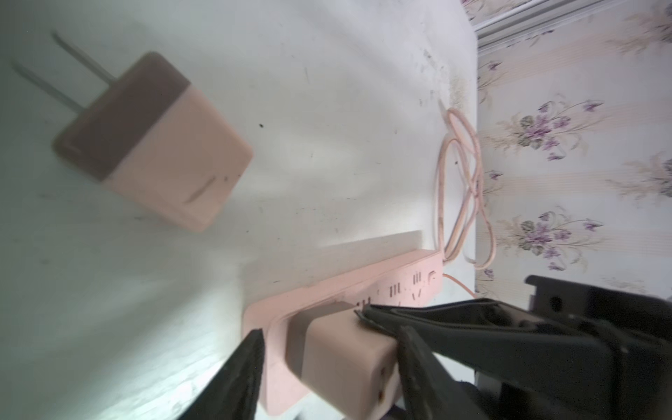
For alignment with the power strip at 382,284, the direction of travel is right.
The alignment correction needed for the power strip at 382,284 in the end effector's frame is 4 centimetres right and 3 centimetres down.
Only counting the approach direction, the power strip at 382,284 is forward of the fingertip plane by 6 centimetres.
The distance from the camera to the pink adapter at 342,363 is 9 centimetres.
